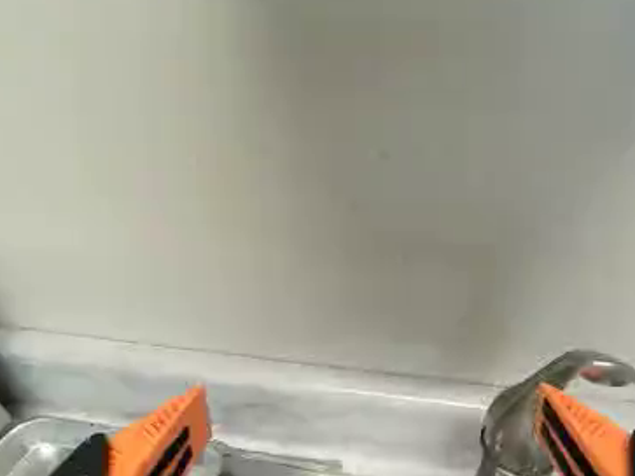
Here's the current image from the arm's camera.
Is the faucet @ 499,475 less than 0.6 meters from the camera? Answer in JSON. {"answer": true}
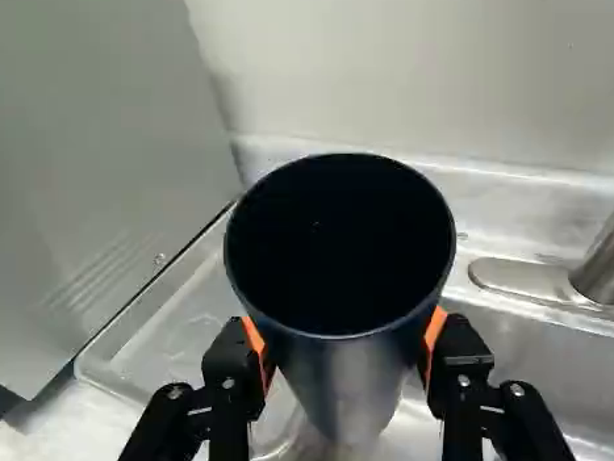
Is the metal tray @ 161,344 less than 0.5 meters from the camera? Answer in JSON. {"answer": true}
